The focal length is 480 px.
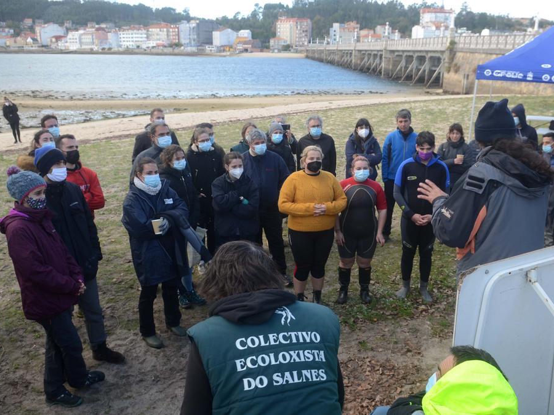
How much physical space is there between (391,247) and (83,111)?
29869 mm

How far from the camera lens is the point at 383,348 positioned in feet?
15.5

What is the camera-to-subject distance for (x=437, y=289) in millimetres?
5894

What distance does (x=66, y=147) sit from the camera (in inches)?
218

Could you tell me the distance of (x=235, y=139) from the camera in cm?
1547

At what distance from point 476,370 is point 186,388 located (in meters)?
1.14

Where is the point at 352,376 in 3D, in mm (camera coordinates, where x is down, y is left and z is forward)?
(1555, -694, 4336)

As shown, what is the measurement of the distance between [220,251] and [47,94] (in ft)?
157

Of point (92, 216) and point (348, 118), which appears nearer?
point (92, 216)

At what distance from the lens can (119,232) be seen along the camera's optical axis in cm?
812

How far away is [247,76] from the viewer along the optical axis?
76.7 meters

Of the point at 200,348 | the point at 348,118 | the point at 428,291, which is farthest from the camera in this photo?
the point at 348,118

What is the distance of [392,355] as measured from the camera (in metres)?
4.61

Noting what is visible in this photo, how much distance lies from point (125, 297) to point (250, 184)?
2099mm

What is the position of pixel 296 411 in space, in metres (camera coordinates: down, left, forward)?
(0.78, -0.07, 1.81)

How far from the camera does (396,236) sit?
7.72 metres

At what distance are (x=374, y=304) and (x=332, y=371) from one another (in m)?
3.76

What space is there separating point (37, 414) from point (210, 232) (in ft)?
10.8

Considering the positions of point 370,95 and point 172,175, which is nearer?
point 172,175

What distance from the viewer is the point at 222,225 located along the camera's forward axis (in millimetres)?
5673

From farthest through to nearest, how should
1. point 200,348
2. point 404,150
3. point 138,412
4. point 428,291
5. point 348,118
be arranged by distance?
point 348,118 > point 404,150 > point 428,291 > point 138,412 > point 200,348

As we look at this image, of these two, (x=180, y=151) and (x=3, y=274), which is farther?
(x=3, y=274)

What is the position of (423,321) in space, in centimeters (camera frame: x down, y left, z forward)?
(127, -163, 520)
